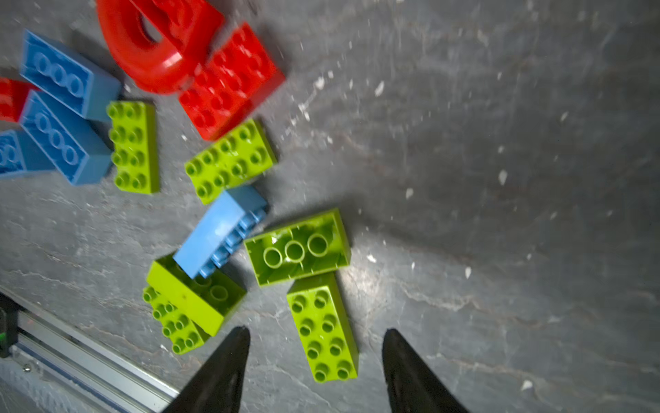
(1) If the blue brick located at 74,148 were pushed sideways toward the image's nearest edge, would it go left or right?
Solution: left
(2) Horizontally speaking, is the blue lego located at 225,225 between the blue brick located at 74,148 and the left edge of the image?
Solution: no
(3) Which way should the blue lego located at 225,225 slide to reach the farther side edge of the photo, left or right?
Solution: right
